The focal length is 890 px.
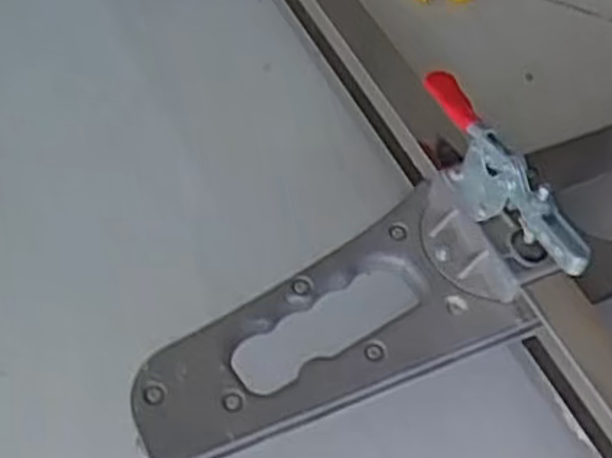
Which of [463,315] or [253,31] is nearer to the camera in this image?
[463,315]

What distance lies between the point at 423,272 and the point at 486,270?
3.3cm

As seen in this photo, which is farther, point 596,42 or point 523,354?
point 596,42

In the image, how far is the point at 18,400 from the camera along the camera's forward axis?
0.494 m

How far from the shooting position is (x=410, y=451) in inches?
19.04

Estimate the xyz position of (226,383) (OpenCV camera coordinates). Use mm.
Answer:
(-38, 75, 430)

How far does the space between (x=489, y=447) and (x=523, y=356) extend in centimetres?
5.2

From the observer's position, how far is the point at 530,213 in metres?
0.449

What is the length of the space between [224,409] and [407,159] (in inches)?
7.23

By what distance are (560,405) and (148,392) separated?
0.211 metres

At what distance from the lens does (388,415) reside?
1.590 feet

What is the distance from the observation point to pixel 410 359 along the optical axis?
45.3 cm

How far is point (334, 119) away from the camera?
0.597m

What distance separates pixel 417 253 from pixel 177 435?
0.162 meters

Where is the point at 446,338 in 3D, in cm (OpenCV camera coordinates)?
(7.2, 5.7, 46.3)

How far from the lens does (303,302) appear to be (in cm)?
46.5

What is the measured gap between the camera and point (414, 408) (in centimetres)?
48.6

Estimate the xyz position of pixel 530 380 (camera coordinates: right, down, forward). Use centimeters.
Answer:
(12.0, 8.1, 48.1)

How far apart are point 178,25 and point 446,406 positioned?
0.323m

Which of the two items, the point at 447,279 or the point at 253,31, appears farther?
the point at 253,31

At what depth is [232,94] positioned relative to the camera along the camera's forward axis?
612mm
